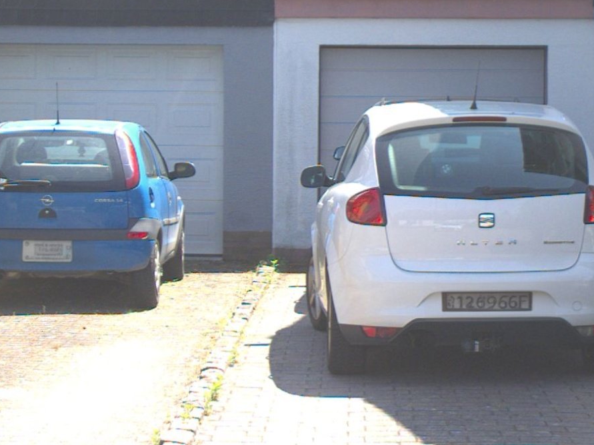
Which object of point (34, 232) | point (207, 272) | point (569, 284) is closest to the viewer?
point (569, 284)

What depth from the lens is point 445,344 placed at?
12933 mm

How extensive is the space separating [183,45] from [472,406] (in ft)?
34.8

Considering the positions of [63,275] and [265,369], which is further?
[63,275]

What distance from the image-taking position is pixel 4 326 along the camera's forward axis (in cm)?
1637

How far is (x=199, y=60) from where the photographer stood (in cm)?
2256

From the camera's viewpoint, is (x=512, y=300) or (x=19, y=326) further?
(x=19, y=326)

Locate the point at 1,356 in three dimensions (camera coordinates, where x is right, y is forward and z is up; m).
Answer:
(-1.89, 14.51, -0.85)

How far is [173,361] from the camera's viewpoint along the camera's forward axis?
14.5 meters

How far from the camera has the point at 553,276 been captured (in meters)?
12.7

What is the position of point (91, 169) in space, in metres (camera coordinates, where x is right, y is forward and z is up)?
(-1.58, 17.51, 0.40)

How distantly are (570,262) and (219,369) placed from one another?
243 centimetres

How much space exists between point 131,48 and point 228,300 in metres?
4.78

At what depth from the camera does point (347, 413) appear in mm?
12001

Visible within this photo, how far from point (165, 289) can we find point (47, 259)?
96cm

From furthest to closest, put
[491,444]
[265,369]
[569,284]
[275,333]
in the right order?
1. [275,333]
2. [265,369]
3. [569,284]
4. [491,444]

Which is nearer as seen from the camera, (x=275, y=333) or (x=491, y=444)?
(x=491, y=444)

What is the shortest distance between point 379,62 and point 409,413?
35.7 feet

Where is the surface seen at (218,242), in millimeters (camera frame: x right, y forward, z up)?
(-779, 22671, -191)

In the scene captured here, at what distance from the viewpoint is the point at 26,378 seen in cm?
1338

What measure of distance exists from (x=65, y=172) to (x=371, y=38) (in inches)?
219

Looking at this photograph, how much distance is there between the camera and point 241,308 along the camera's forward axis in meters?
18.0

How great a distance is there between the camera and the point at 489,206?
12677 mm
